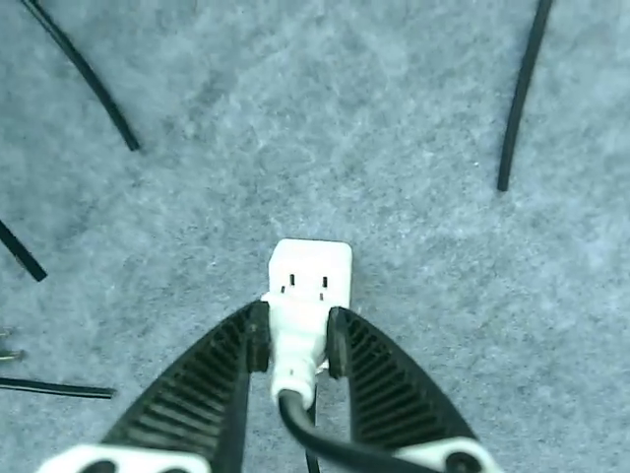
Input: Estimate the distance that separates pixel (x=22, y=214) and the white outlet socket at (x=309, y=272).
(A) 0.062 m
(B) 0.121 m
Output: B
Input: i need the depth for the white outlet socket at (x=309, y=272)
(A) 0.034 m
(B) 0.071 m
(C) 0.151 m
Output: C
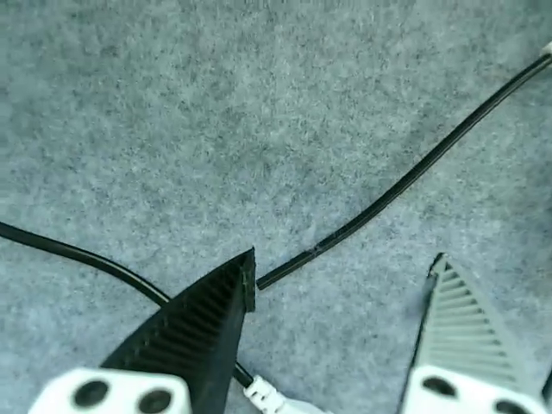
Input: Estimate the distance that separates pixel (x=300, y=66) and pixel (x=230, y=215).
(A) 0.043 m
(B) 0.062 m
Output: B
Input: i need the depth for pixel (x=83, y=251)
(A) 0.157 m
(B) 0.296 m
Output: A
